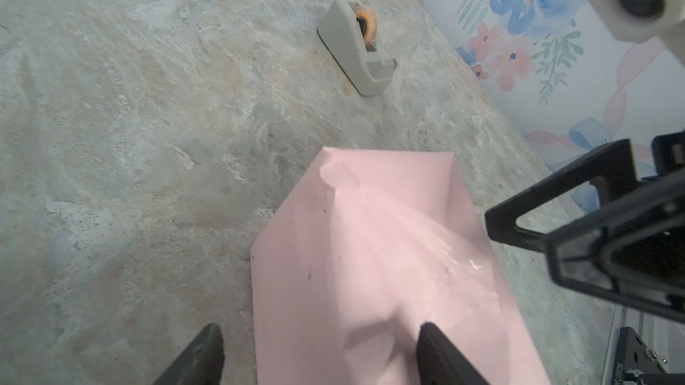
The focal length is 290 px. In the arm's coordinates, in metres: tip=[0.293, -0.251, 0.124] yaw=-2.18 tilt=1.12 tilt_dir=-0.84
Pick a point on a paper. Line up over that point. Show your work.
Paper: at (363, 255)
Where the gripper would land: (237, 363)
Gap right in the image ≈ 0.011 m
Gap up in the image ≈ 0.023 m
Image right, in the arm's axes = (cos(yaw), sin(yaw)) = (cos(-2.18), sin(-2.18)) = (-0.572, -0.820)
Image up, in the arm's axes = (-sin(yaw), cos(yaw)) = (0.820, -0.572)
Move = gap right × image right + gap up × image up = 0.011 × (-0.572, -0.820) + 0.023 × (0.820, -0.572) = (0.013, -0.022) m
Target = tip + move = (0.293, -0.251) + (0.013, -0.022) = (0.306, -0.273) m
Length of the move = √(0.013² + (-0.022)²) = 0.026 m
Already lined up (within 0.02 m)? 0.026 ≥ 0.02, so no
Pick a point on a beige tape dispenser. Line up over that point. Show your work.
Beige tape dispenser: at (357, 47)
Where the gripper would land: (237, 363)
Gap right in the image ≈ 0.092 m
Gap up in the image ≈ 0.315 m
Image right, in the arm's axes = (cos(yaw), sin(yaw)) = (cos(-2.18), sin(-2.18)) = (-0.572, -0.820)
Image up, in the arm's axes = (-sin(yaw), cos(yaw)) = (0.820, -0.572)
Move = gap right × image right + gap up × image up = 0.092 × (-0.572, -0.820) + 0.315 × (0.820, -0.572) = (0.206, -0.256) m
Target = tip + move = (0.293, -0.251) + (0.206, -0.256) = (0.499, -0.507) m
Length of the move = √(0.206² + (-0.256)²) = 0.329 m
Already lined up (within 0.02 m)? 0.329 ≥ 0.02, so no
